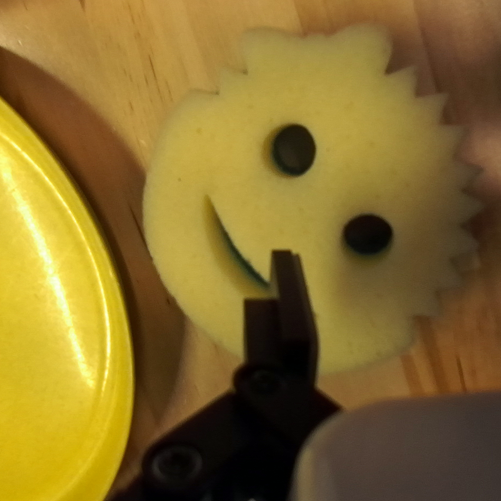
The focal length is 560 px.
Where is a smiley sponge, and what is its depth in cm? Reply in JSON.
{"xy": [305, 165], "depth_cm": 17.0}
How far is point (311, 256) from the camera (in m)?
0.18
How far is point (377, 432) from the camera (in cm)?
7.4
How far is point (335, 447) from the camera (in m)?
0.07
